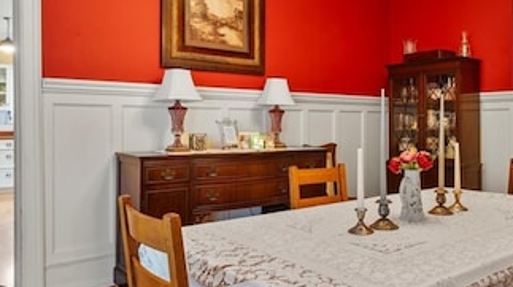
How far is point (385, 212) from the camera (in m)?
1.76
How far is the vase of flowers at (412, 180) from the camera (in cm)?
188.5
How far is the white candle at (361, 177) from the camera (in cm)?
170.7
